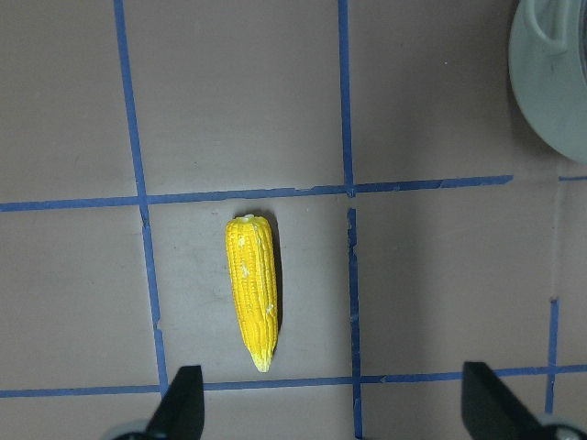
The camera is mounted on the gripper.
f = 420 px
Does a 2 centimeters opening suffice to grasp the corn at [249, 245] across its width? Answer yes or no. No.
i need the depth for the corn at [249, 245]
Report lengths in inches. 17.7 inches.
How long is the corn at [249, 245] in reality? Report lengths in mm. 186 millimeters.
